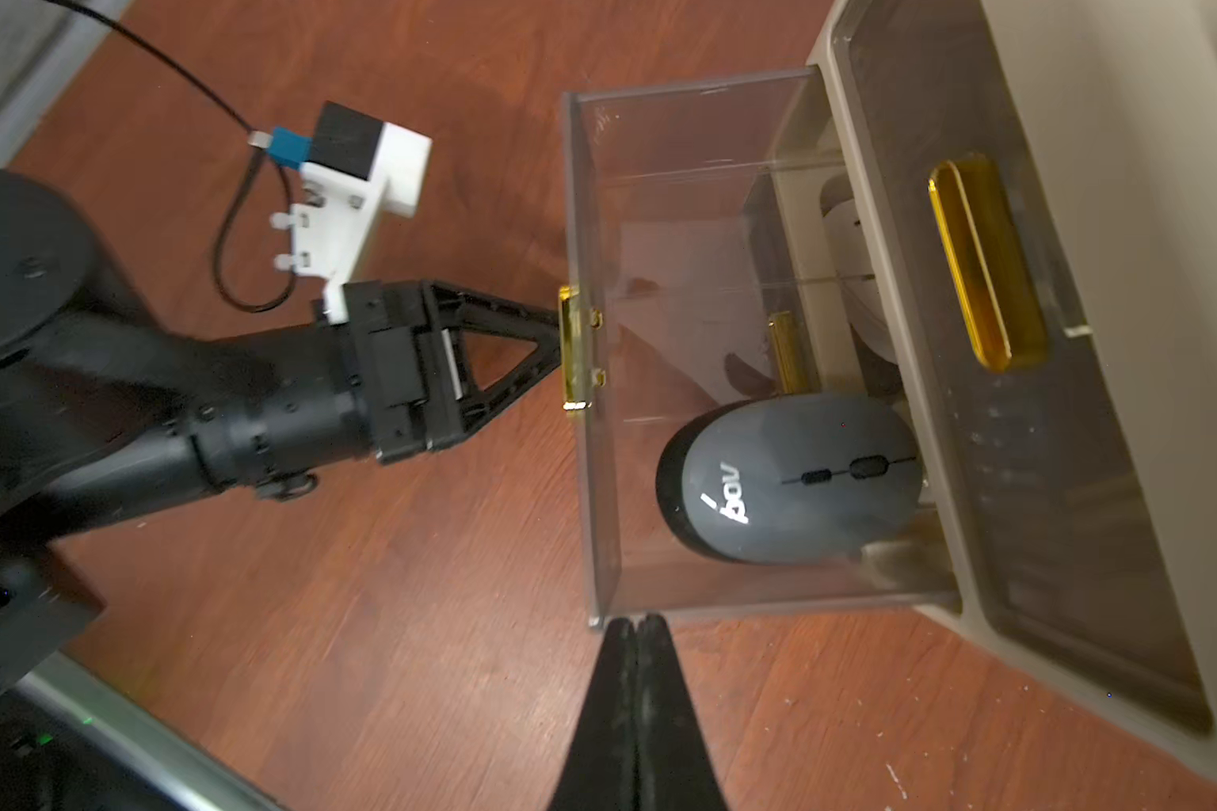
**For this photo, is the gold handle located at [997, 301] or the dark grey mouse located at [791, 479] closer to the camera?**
the gold handle

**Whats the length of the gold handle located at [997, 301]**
~5.2 centimetres

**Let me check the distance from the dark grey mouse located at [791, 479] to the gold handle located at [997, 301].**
~9.9 centimetres

